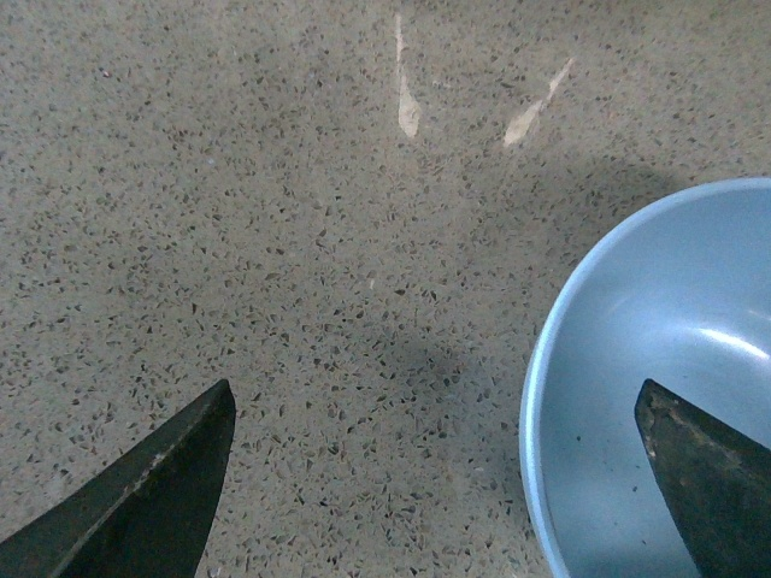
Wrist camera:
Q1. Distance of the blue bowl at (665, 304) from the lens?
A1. 15.4 cm.

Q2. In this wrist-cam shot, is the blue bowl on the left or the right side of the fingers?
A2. Right.

